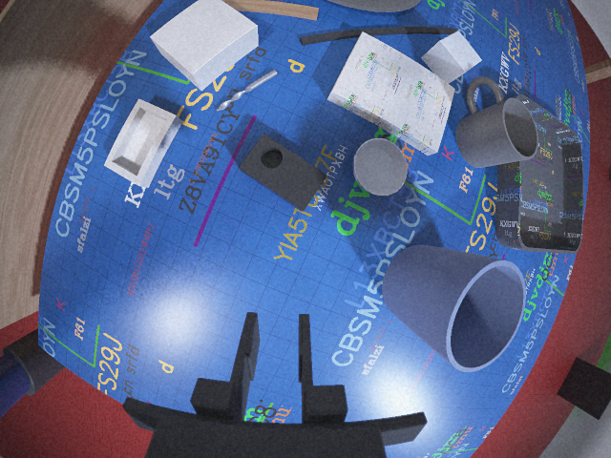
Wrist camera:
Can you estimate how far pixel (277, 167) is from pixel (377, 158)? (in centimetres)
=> 10.4
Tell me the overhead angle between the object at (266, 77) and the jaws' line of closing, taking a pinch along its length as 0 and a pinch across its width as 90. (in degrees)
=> 39
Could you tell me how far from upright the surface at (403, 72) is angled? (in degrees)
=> 90
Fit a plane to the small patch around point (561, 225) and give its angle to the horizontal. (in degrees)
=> 3
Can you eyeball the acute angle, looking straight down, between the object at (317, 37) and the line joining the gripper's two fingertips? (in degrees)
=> 20
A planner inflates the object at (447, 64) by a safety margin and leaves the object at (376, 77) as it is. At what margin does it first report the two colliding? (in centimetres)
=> 1.0
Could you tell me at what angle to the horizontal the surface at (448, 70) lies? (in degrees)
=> 90
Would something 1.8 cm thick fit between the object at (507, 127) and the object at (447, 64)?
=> No.
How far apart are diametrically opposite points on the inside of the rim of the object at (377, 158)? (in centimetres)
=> 5.4
